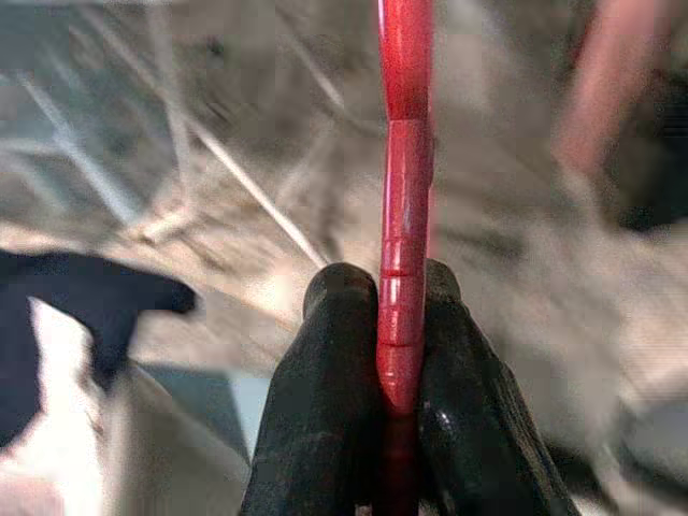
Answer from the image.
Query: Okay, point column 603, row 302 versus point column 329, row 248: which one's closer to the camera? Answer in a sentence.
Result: Point column 603, row 302 is the nearer one.
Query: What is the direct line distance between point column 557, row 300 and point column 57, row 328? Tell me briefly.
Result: Straight line: 81.9 centimetres.
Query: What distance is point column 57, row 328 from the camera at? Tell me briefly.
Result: 27.7 centimetres from the camera.
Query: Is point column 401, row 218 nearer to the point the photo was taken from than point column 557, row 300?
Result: Yes
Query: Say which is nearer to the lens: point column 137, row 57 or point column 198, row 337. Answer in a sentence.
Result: It's point column 137, row 57.
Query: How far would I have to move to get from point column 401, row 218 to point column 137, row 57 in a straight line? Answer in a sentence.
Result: I'd say 79.7 centimetres.
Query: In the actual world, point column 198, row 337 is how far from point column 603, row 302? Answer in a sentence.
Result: It's about 82.0 centimetres.
